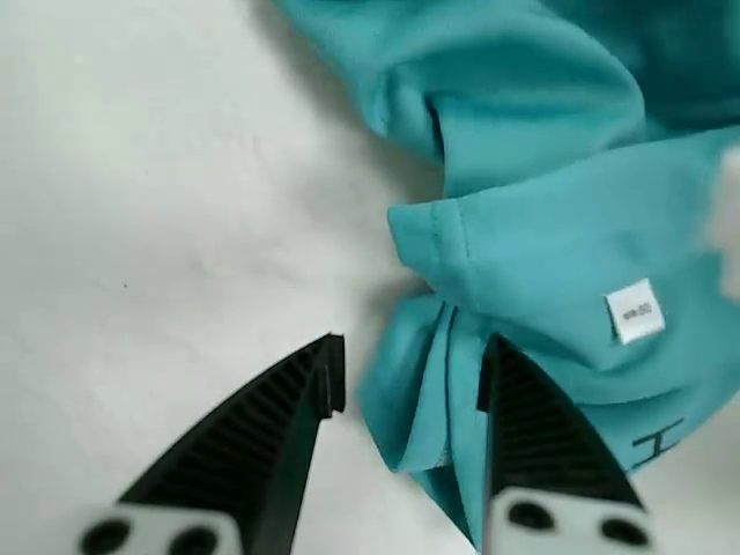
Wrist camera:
Estimate the distance that separates the white tag @ (636, 312) and the spot at pixel (124, 452).
1. 43 centimetres
2. 21 centimetres
=> 2
Estimate the distance that separates the spot at pixel (148, 298) and the spot at pixel (24, 174).
1. 4 centimetres
2. 6 centimetres
=> 2
Estimate the distance that separates the spot at pixel (437, 533) and the spot at pixel (205, 110).
1. 30 centimetres
2. 20 centimetres
3. 13 centimetres
=> 2
Estimate the distance that separates the spot at pixel (424, 133) and the spot at pixel (685, 170).
1. 5 centimetres
2. 9 centimetres
3. 2 centimetres
4. 3 centimetres
=> 2
Camera-to-spot at pixel (124, 452) range?
1. 22 centimetres
2. 32 centimetres
=> 1
8 centimetres: is the white tag @ (636, 312) farther than that from the camera?
1. Yes
2. No
=> 1
Give the depth of the spot at pixel (205, 110) relative to the camera.
1. 18 centimetres
2. 11 centimetres
=> 1
